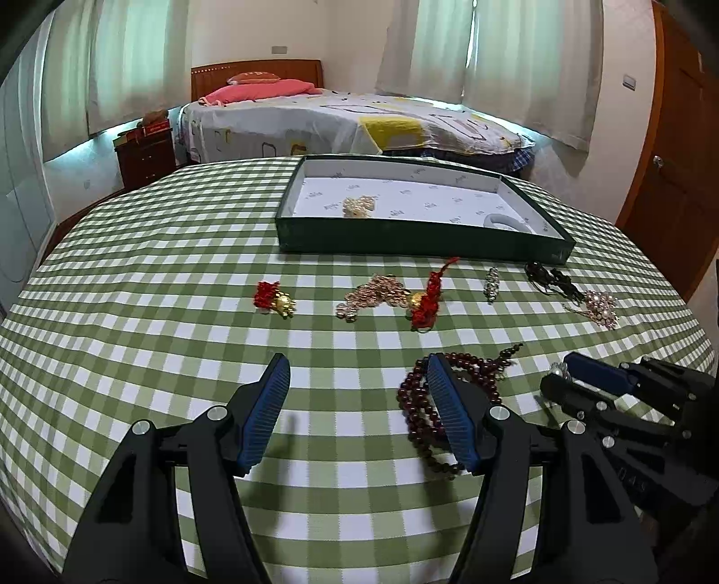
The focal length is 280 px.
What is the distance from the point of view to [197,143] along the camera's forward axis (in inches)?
52.36

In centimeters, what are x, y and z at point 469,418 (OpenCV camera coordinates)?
(3.4, 4.0, 7.5)

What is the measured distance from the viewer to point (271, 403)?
0.09 meters

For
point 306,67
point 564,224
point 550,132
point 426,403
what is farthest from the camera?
point 306,67

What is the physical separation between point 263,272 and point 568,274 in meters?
0.33

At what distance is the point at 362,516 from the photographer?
9.7cm

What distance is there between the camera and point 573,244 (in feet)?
0.83

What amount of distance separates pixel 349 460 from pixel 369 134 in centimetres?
61.0

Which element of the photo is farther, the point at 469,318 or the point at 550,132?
the point at 550,132

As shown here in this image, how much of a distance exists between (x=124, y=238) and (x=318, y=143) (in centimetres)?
53.1

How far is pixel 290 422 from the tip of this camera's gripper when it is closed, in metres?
0.05

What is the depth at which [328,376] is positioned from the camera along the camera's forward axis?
15.7 cm

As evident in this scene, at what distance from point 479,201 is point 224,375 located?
39.7 cm

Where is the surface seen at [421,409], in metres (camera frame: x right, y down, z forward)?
(0.034, 0.066, 0.141)

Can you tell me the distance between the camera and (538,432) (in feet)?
0.22

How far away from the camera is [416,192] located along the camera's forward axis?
0.37m

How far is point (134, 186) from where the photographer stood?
1404 millimetres

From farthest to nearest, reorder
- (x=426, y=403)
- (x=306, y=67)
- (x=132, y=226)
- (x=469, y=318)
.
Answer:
(x=306, y=67), (x=132, y=226), (x=469, y=318), (x=426, y=403)

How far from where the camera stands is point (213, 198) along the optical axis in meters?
0.33

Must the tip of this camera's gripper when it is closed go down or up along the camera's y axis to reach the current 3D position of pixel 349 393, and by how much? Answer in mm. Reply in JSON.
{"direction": "down", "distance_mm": 24}

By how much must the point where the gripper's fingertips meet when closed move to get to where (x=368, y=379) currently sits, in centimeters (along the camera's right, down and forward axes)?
(0.5, 1.8, 2.6)

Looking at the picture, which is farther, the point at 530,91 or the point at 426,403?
the point at 530,91

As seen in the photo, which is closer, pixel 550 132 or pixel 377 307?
pixel 377 307

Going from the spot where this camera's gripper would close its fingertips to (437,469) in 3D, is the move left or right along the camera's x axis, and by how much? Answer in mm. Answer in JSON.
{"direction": "right", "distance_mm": 39}

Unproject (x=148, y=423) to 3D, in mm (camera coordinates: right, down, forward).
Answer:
(-67, 42, 60)

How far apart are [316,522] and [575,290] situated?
297 mm

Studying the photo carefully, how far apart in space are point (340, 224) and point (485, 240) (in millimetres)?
138
